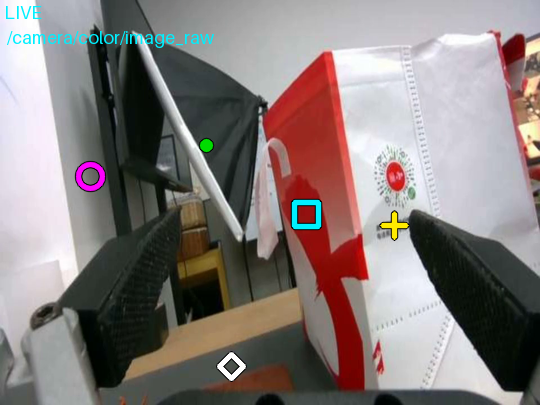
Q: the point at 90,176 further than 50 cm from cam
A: yes
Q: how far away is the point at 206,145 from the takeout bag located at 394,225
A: 100.9 cm
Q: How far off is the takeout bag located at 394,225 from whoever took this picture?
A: 29.2 cm
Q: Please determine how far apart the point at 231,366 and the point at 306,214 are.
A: 35.2 cm
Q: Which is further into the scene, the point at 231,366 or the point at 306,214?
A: the point at 231,366
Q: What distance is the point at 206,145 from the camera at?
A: 119.1 cm
